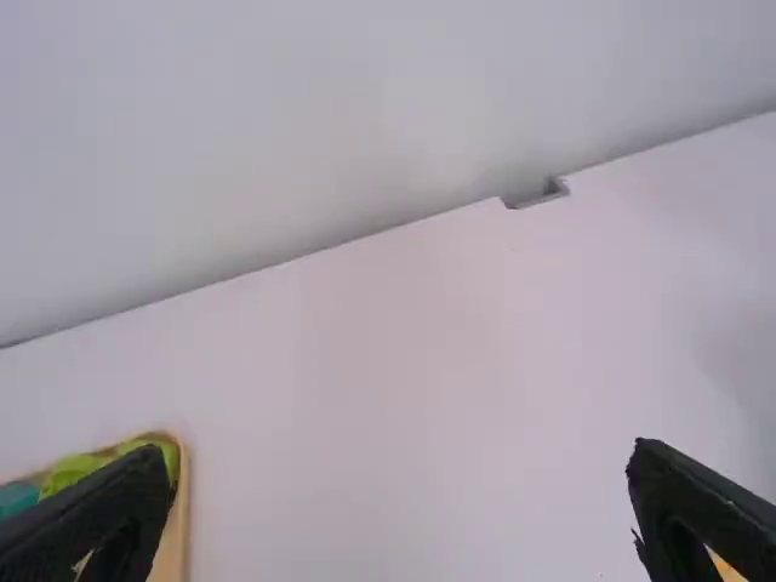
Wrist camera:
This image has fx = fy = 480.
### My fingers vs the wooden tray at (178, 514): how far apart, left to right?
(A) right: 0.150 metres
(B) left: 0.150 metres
B

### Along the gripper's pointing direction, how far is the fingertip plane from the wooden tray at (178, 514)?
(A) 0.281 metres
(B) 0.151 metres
B

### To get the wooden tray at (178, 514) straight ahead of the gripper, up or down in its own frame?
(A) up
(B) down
B

